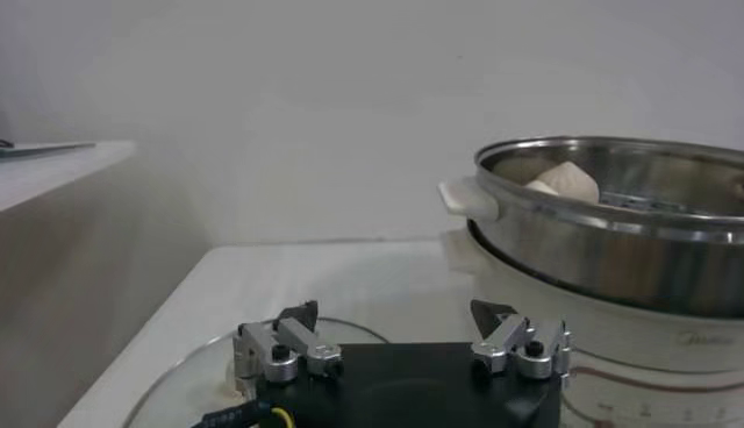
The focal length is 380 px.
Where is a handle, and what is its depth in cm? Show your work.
Location: (469, 201)
Endpoints: (442, 198), (493, 198)
Size in pixels = 493 - 442 = 51 px
Real size ≈ 4.8 cm
Depth = focal length · real size / size in pixels = 380 · 4.8 / 51 = 35.8 cm
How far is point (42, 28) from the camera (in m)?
0.59
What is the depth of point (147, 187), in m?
0.68
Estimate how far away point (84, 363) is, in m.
0.81
